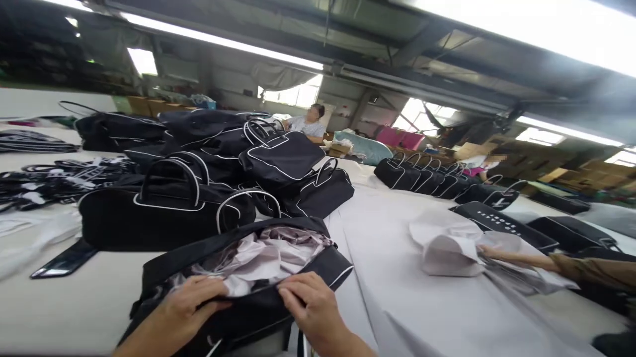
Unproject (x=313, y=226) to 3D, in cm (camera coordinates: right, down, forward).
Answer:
(-1.6, 18.3, 43.2)

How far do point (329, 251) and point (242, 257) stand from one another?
0.670ft

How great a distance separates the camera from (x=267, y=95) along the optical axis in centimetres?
644.9

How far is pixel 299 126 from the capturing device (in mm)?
1625

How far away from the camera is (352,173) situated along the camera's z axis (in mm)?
1730

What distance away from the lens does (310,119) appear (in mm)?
1691

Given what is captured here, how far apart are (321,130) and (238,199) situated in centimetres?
142.7

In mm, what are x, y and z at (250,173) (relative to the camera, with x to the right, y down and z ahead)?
(-290, -20, 657)

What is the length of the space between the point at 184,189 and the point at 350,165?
5.678ft

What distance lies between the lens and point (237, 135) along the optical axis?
0.73 m

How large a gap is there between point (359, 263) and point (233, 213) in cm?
55.9

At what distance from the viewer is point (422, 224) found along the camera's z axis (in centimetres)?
92.3

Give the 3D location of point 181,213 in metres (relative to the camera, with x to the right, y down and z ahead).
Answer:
(-0.518, 0.183, 0.583)

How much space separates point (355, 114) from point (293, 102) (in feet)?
9.88

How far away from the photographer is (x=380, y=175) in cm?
164.3

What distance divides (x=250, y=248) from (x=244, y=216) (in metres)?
0.33

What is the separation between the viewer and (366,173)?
68.48 inches

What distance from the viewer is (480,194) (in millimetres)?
1465
